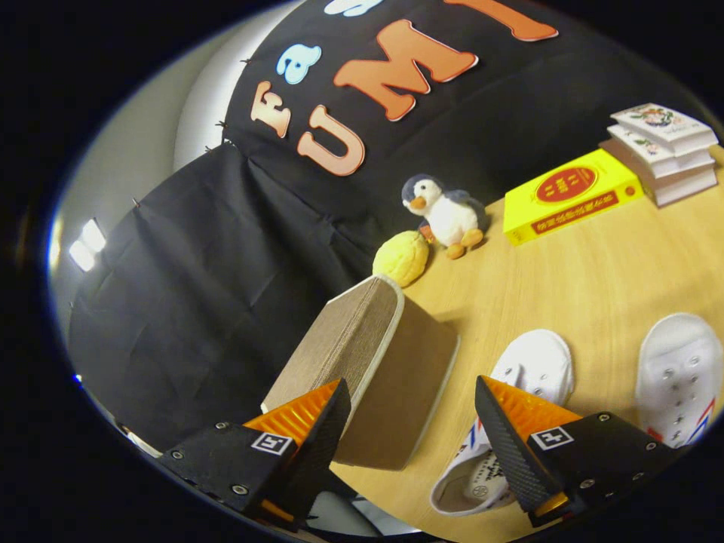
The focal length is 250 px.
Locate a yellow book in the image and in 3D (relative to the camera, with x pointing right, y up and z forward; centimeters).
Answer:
(567, 193), at (32.6, 15.7, 28.3)

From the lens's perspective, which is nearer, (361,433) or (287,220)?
(361,433)

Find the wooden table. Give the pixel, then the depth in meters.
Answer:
[598, 280], 0.187 meters

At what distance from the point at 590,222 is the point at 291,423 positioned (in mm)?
437

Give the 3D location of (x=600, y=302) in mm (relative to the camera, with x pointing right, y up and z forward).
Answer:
(250, -35, 169)

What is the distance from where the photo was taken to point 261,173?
1134mm

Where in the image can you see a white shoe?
(535, 366)

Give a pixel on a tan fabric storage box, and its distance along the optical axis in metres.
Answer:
(402,391), 0.249 metres

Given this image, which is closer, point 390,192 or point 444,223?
point 444,223

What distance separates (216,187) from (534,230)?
4.439 ft

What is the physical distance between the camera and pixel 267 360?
952 millimetres

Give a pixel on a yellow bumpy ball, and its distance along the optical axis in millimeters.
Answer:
(402,259), 593 millimeters

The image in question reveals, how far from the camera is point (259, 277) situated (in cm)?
104.9

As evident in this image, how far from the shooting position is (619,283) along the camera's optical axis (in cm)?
15.6

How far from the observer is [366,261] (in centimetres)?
118.9

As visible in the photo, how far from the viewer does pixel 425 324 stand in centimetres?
30.4

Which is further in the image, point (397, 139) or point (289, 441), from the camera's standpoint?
point (397, 139)

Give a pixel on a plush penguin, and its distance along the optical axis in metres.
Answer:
(448, 214), 0.496 metres

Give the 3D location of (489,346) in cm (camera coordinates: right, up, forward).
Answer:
(16.1, -11.1, 27.3)

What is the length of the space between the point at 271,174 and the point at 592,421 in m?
1.419

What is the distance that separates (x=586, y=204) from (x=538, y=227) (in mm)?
98

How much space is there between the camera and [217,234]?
101.1 centimetres

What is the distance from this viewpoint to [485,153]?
1.832ft
